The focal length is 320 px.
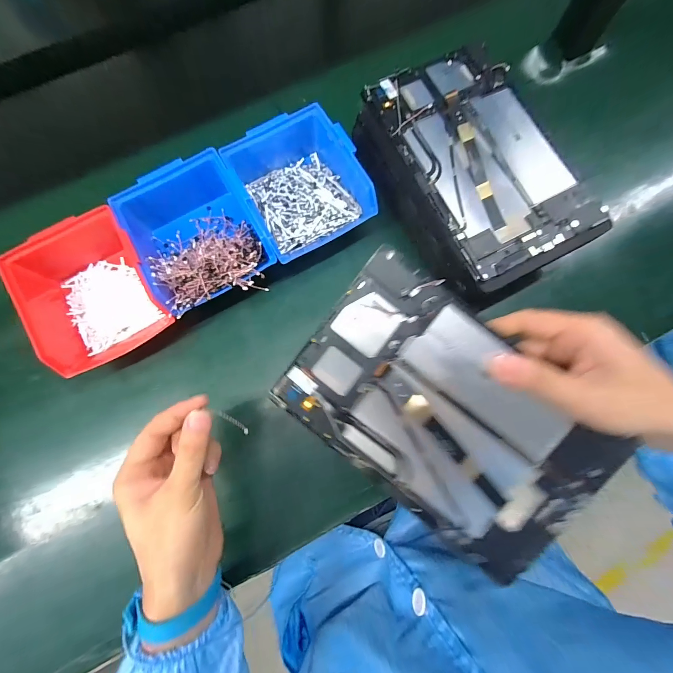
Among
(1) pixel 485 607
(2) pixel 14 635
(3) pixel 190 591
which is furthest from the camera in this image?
(2) pixel 14 635

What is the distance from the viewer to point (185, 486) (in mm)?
227

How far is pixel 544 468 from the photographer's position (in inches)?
9.52

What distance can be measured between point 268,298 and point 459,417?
9.34 inches

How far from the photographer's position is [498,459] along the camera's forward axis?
0.247 m

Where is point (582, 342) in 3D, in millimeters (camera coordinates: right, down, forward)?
(171, 4, 221)

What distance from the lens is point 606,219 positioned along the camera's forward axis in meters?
0.306

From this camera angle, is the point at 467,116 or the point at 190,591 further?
the point at 467,116

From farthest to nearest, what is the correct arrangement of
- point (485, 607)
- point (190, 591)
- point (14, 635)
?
point (14, 635), point (485, 607), point (190, 591)

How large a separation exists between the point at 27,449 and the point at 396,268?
1.762ft

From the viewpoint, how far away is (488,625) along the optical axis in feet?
0.838

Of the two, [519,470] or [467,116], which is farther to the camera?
[467,116]

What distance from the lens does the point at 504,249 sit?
0.300m

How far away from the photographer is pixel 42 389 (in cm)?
44.9

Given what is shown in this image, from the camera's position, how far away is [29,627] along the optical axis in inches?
12.08

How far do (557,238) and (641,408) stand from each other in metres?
0.167

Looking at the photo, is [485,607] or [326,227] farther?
[326,227]

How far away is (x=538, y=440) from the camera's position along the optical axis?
0.785ft

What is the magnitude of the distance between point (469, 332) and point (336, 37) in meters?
1.054

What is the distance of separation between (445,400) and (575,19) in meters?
0.496

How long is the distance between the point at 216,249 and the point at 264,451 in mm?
222

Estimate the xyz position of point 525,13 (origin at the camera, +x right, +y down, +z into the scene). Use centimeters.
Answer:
(26.7, -45.6, 45.0)

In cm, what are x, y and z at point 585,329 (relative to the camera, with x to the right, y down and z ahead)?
(17.3, -0.5, 22.1)
